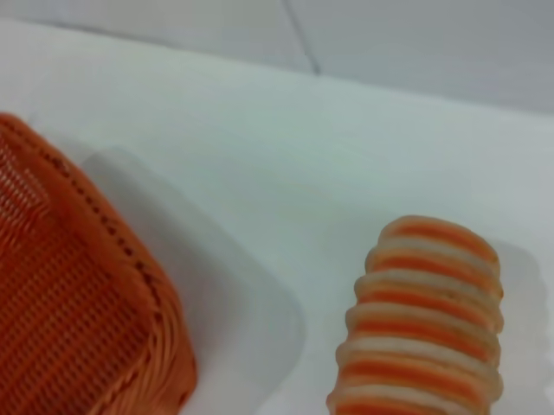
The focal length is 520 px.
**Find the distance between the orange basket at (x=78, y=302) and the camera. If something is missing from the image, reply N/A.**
39.6 centimetres.

